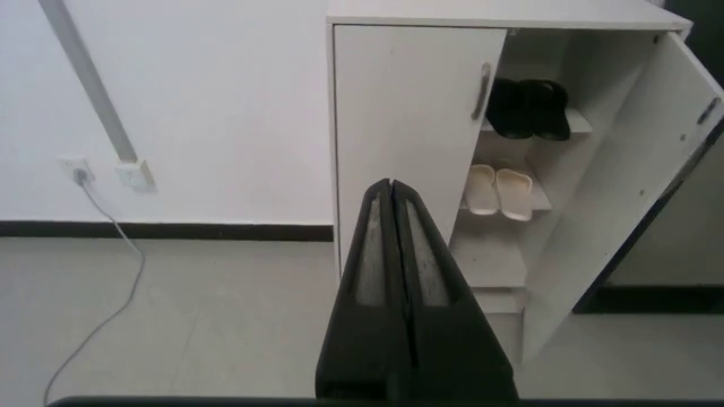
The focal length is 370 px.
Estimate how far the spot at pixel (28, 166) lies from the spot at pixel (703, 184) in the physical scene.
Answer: About 179.3 cm.
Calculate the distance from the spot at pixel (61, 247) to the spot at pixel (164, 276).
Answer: About 41.9 cm apart.
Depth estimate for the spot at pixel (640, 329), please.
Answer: The camera is 111.4 cm from the spot at pixel (640, 329).
